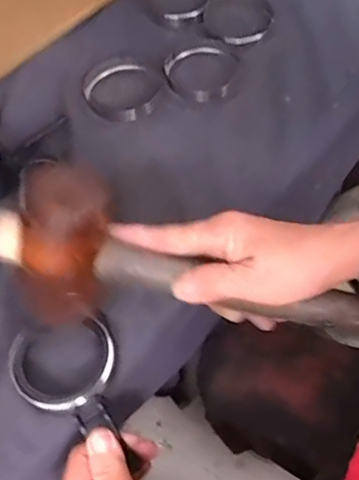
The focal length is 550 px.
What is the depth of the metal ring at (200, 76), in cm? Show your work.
Endpoints: (163, 70), (237, 70)
True size ≈ 7.0 cm
Apparent size = 237 - 163 = 74 px
Depth = focal length × true size / apparent size = 550 × 7.0 / 74 = 52.0 cm
